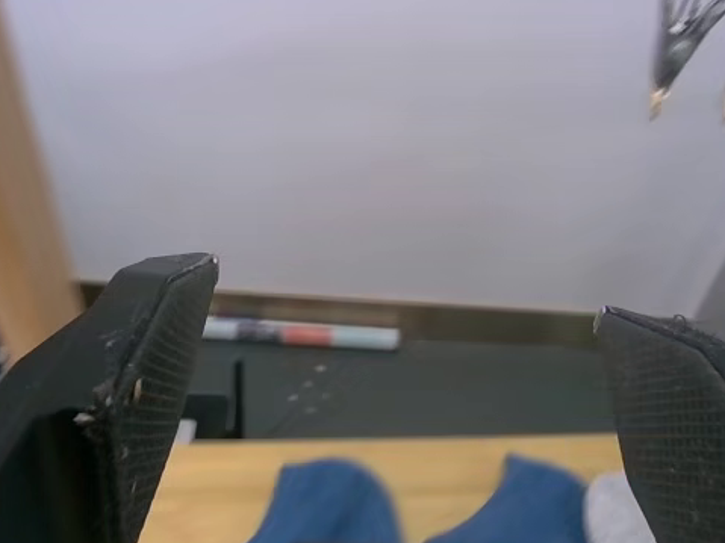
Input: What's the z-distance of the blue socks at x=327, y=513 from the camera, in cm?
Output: 29.9 centimeters from the camera.
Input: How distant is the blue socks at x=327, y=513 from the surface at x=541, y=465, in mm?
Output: I get 113 millimeters.
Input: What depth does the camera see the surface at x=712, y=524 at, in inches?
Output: Looks like 2.8 inches.
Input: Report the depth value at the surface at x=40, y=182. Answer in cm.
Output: About 26.6 centimeters.
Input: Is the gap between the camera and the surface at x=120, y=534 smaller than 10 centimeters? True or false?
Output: true
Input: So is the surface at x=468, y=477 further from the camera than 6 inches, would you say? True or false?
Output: true
